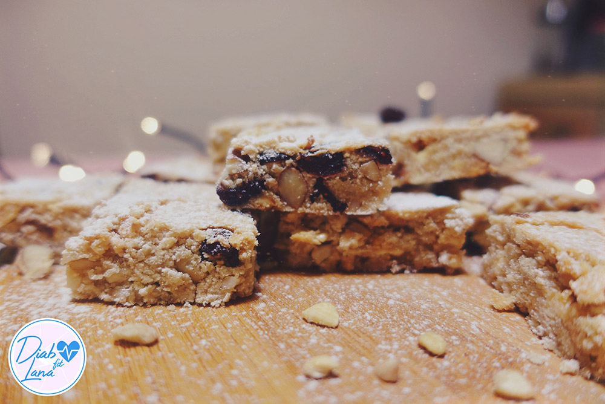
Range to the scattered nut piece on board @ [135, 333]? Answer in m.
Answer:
0.100
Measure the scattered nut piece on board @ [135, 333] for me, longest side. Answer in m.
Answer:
0.010
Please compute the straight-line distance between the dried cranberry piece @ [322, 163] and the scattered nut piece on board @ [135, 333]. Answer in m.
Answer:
0.060
